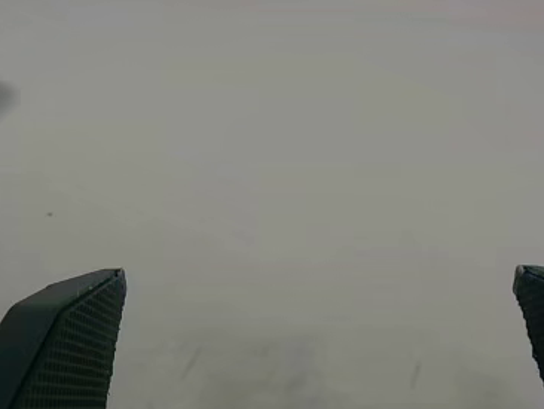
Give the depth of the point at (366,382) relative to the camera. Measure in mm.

168

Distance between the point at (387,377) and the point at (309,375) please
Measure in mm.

22

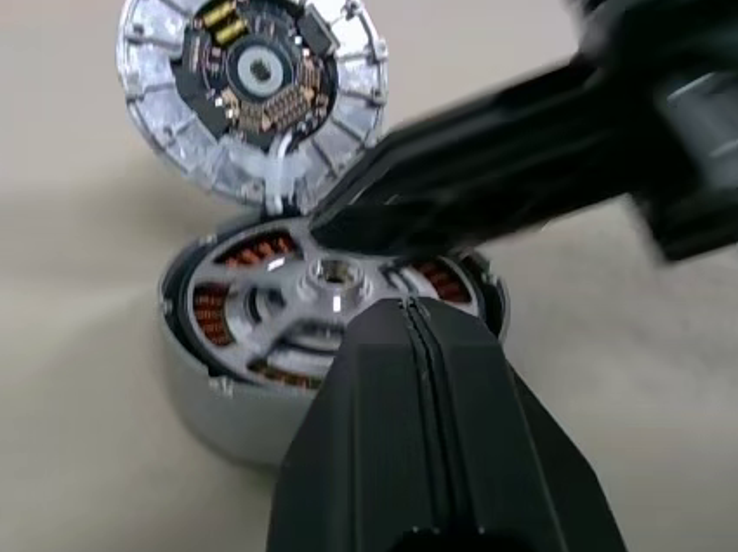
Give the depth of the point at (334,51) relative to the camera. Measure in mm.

230

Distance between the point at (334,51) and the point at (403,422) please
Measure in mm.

187

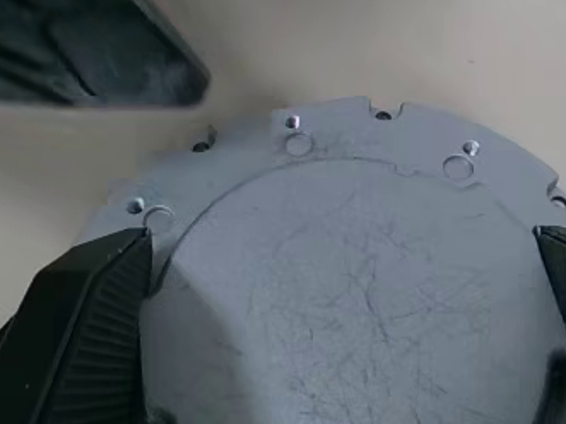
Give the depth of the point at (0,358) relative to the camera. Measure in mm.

65

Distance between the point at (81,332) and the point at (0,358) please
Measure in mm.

8

